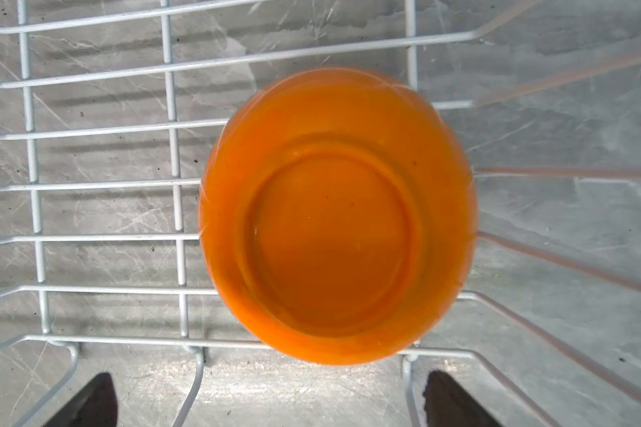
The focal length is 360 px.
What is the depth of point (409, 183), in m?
0.105
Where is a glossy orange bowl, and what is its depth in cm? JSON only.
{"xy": [338, 197], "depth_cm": 10.7}
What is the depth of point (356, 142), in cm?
10.5
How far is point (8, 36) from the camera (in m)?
0.218
